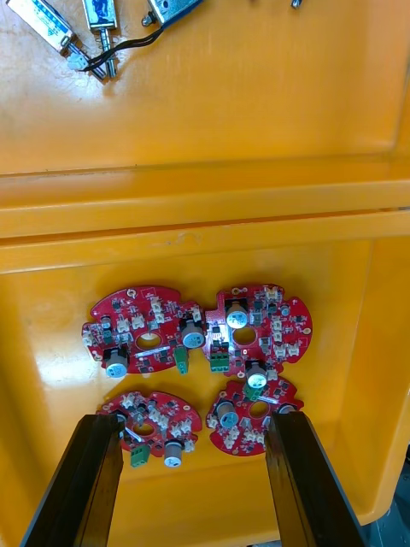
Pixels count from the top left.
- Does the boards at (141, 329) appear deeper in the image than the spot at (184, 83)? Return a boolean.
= true
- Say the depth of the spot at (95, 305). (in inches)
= 9.9
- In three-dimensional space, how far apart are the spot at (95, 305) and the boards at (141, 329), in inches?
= 1.5
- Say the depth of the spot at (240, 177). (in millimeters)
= 189
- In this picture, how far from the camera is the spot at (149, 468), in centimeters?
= 33.5
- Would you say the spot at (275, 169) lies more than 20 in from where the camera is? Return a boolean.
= false
